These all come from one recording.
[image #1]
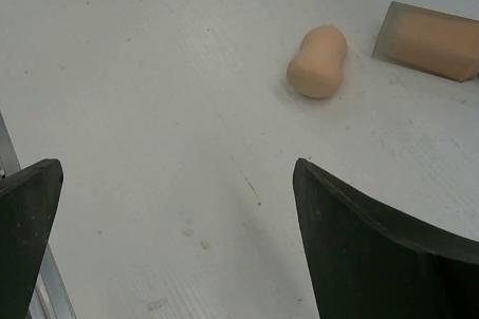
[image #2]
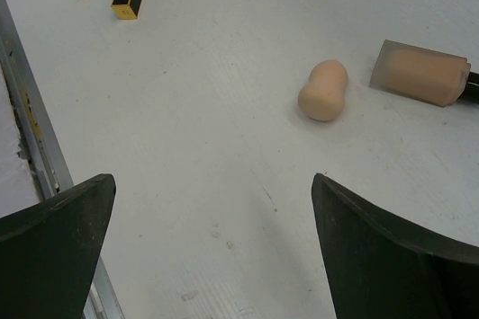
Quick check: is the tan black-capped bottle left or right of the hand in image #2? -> Right.
